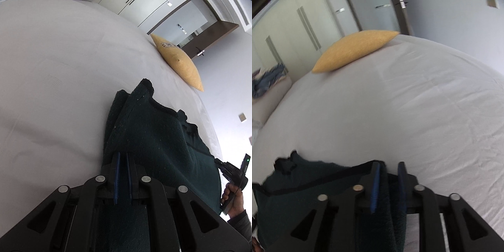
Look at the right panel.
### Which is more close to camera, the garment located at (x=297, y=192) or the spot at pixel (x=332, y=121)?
The garment located at (x=297, y=192).

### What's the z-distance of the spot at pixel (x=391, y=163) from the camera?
14.4 centimeters.

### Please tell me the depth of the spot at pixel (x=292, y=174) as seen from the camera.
18.9 centimeters.

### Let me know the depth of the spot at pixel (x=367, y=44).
49.3 centimeters.

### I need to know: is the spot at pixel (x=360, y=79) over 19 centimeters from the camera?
Yes.

